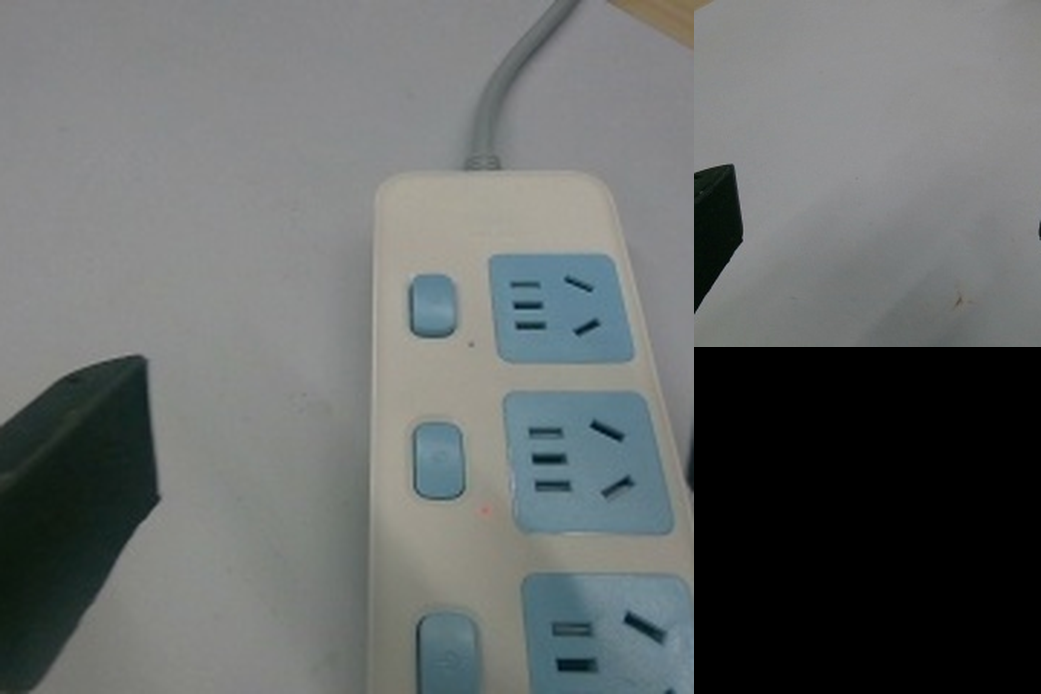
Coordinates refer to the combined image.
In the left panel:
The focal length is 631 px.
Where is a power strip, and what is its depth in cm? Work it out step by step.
Pixel: (519, 435)
Edge pixels: (374, 433), (669, 433)
Size in pixels = 669 - 374 = 295 px
Actual size ≈ 6.8 cm
Depth = focal length * actual size / size in pixels = 631 * 6.8 / 295 = 14.5 cm
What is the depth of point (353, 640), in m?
0.151
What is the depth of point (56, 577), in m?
0.070
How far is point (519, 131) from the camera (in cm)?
23.9
